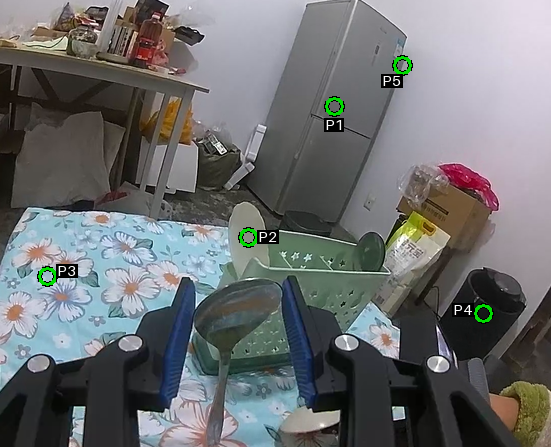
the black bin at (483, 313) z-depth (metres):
1.193
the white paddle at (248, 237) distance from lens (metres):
0.257
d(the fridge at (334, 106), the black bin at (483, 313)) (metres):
1.562
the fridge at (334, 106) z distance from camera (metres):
1.977
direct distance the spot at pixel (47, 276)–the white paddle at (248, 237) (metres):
0.254
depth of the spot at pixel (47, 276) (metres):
0.293
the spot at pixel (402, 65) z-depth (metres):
2.142
